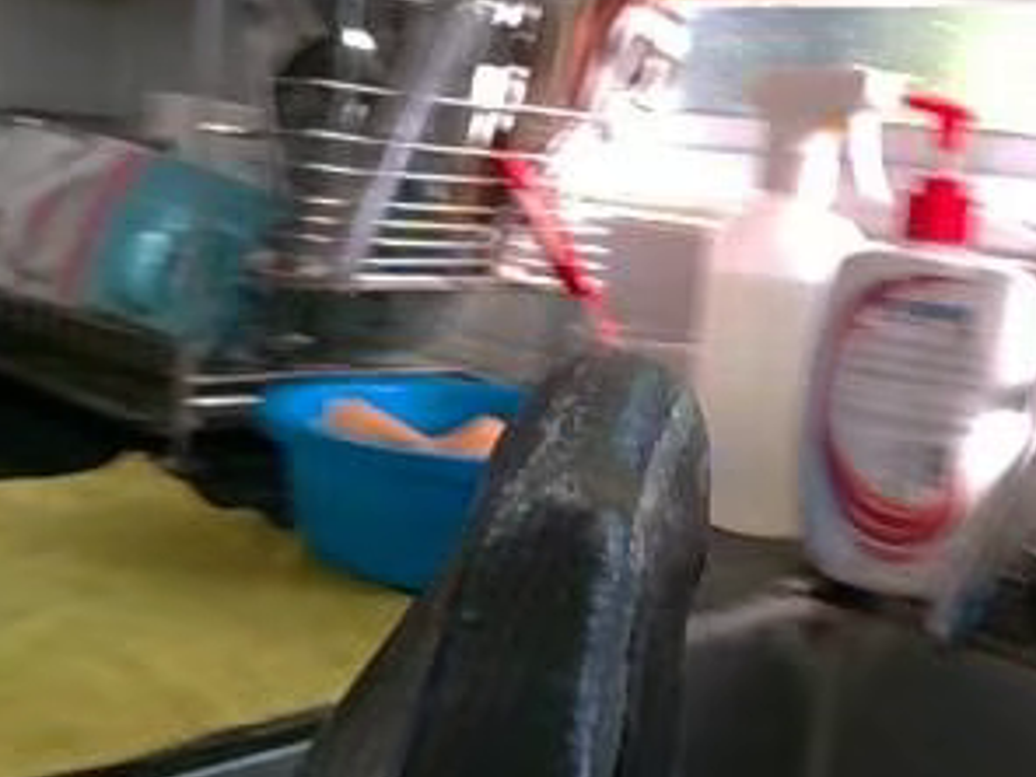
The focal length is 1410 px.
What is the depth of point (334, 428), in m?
0.481
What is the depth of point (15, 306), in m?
0.688
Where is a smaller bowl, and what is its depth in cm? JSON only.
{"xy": [348, 474], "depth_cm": 46.8}
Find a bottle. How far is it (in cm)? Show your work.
Location: (922, 411)
Endpoints: (880, 593), (972, 201)
Apparent size = √((972 - 880)² + (593 - 201)²) = 403 px
Physical size ≈ 15.3 cm
Distance from the camera = focal length · physical size / apparent size = 1410 · 15.3 / 403 = 53.5 cm
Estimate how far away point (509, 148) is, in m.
0.638
